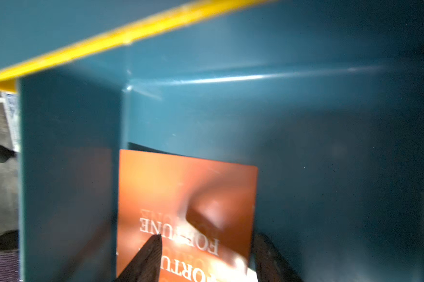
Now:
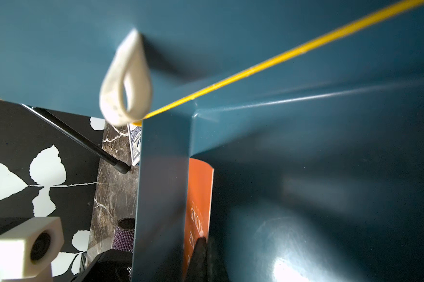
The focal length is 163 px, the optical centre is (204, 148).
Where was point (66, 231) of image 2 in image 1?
out of view
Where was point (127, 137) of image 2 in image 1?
[2, 105]
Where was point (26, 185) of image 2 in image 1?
out of view
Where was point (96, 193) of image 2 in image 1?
out of view
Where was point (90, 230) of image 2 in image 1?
out of view
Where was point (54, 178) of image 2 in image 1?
out of view
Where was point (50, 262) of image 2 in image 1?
out of view
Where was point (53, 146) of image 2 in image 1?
out of view
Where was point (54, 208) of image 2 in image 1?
out of view
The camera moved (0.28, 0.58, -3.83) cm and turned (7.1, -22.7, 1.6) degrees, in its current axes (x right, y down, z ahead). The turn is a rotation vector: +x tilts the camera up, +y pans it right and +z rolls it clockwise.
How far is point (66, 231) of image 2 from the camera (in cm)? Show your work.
Same point in image 1: out of view, so can't triangulate
Depth by eye: about 49.1 cm
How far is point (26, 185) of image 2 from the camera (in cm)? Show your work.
Same point in image 1: out of view, so can't triangulate
Depth by eye: about 41.9 cm
